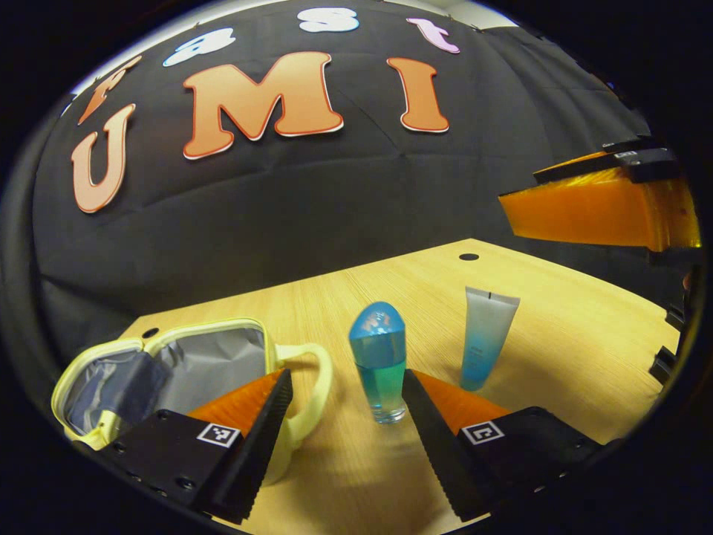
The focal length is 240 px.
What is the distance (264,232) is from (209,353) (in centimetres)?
34.5

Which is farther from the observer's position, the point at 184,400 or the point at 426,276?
the point at 426,276

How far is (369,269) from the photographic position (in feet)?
2.074

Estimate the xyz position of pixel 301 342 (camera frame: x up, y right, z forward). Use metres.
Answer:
(-0.142, -0.091, 0.367)

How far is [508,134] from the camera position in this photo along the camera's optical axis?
59.7 centimetres

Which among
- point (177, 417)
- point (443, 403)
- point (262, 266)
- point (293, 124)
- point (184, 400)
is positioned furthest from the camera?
point (262, 266)

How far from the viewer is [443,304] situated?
409 mm

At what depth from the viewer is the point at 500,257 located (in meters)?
0.564

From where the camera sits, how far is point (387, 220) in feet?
2.075

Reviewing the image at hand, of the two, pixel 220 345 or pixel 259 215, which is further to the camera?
pixel 259 215

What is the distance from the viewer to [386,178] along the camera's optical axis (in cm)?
57.5

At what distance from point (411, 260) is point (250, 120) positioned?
58.6 cm

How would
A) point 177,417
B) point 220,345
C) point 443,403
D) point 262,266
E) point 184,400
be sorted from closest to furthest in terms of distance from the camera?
point 177,417
point 443,403
point 184,400
point 220,345
point 262,266

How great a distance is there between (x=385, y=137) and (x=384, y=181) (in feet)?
0.445

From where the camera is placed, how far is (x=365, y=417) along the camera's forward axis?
21.0 cm

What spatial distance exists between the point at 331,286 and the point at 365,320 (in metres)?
0.409

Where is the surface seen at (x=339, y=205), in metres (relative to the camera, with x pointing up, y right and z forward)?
(0.176, -0.041, 0.576)

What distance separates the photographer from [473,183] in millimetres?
663

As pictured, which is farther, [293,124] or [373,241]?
[373,241]

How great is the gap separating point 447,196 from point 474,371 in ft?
1.964

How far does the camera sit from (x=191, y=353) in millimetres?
314

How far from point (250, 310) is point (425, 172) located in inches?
24.11

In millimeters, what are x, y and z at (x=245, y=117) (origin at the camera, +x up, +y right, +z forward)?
(398, -249, 400)
